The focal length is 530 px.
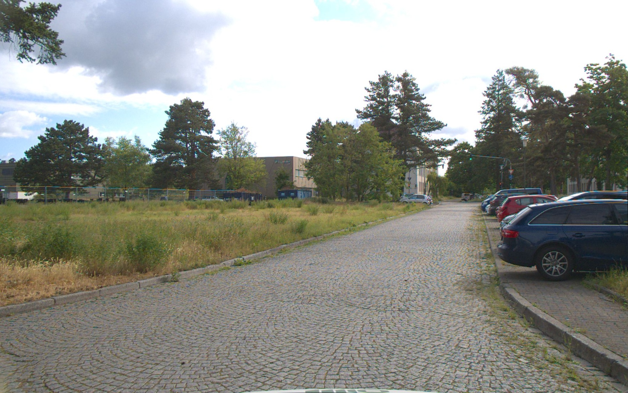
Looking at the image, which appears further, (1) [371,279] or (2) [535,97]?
(2) [535,97]

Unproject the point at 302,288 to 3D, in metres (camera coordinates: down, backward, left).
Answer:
(1.50, -8.81, 0.29)

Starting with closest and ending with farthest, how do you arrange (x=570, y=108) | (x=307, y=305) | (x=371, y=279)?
(x=307, y=305) < (x=371, y=279) < (x=570, y=108)

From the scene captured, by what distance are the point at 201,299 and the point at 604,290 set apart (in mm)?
6259

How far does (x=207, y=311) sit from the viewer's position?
7098mm

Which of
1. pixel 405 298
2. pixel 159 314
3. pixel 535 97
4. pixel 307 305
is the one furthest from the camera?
pixel 535 97

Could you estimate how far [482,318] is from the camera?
22.8ft

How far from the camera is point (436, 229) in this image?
22849 mm

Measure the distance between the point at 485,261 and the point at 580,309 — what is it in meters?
6.19

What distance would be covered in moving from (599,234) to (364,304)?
490 cm

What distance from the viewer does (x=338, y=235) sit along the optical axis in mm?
21386

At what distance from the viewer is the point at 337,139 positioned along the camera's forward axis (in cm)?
6752

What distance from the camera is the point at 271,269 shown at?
37.5 feet

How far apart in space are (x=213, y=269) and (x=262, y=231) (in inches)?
244

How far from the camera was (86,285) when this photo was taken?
28.9ft

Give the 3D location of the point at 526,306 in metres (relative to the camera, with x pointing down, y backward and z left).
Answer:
(1.51, -7.40, -2.90)

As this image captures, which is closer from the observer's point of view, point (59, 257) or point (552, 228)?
point (552, 228)

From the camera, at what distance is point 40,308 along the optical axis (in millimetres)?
7711

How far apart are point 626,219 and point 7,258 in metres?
12.2

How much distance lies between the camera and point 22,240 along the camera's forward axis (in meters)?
13.1

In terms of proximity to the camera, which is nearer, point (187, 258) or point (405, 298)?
point (405, 298)

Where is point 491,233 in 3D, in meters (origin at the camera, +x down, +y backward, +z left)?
(1.54, -20.95, -6.85)

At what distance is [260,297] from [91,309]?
2.39 metres
